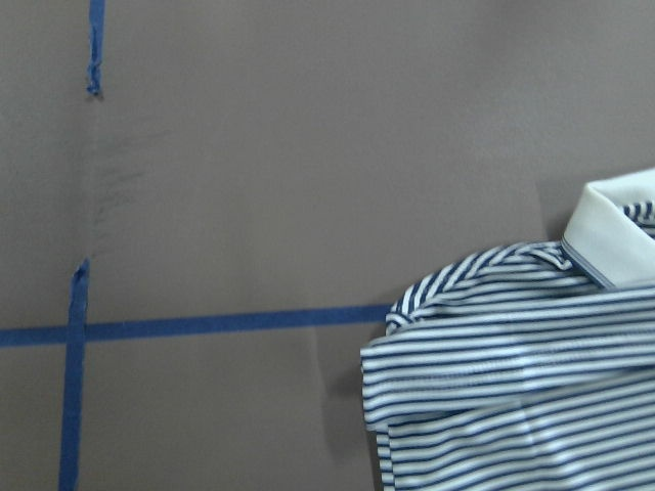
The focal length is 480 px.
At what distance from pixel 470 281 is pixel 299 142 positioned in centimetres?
13.1

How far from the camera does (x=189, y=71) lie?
1.004 feet

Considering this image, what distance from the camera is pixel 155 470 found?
0.245 meters

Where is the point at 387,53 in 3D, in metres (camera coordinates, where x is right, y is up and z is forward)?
(0.039, 0.127, 0.311)

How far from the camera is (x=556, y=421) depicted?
24.6 centimetres

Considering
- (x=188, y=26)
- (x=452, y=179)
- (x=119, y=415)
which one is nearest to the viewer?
(x=119, y=415)

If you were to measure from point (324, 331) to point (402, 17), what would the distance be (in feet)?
0.702

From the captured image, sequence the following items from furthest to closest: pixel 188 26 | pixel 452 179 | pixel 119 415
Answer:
pixel 188 26, pixel 452 179, pixel 119 415

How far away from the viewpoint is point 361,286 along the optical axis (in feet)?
0.891

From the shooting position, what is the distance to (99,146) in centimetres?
29.2

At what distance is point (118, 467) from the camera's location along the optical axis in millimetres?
245

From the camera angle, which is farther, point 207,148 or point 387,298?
point 207,148

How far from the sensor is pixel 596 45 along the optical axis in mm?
314

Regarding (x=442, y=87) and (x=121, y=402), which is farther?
(x=442, y=87)

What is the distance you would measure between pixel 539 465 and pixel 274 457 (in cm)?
13.5

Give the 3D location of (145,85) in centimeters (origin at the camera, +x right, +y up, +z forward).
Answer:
(-11.6, 10.4, 30.3)

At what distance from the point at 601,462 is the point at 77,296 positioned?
29.4 cm

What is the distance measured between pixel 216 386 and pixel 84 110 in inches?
7.48

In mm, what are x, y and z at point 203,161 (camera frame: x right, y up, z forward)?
(-76, 53, 290)

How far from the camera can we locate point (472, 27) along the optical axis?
31.7 centimetres

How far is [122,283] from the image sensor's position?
270 mm

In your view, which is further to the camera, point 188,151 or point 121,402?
point 188,151

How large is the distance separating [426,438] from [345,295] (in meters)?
0.086
